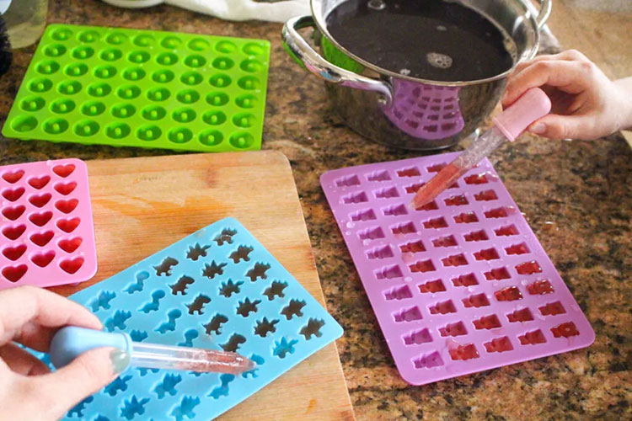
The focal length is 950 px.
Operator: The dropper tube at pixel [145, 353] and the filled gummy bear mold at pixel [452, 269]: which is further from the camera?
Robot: The filled gummy bear mold
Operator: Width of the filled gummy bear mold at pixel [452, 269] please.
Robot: 130 millimetres
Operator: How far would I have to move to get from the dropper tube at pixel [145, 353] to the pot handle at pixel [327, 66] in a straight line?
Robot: 241 millimetres
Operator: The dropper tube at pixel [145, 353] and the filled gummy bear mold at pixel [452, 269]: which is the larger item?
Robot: The filled gummy bear mold
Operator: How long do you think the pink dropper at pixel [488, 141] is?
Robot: 121 millimetres
